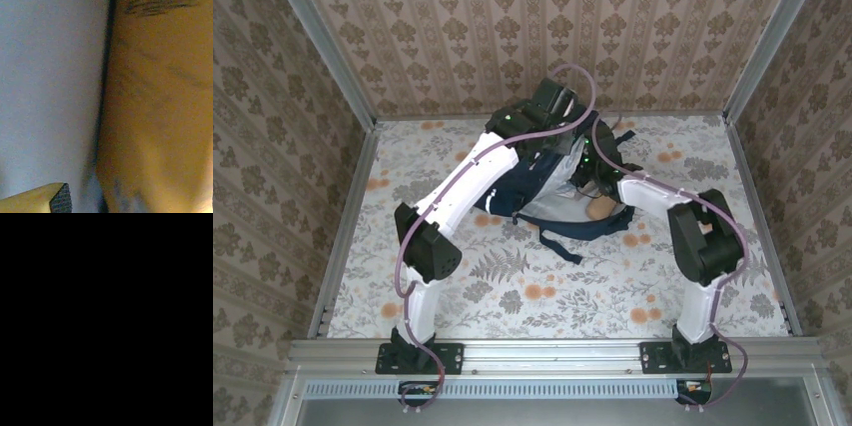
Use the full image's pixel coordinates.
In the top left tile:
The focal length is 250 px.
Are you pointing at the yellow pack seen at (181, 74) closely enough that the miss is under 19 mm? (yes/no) No
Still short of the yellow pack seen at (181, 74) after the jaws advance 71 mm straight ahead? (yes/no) No
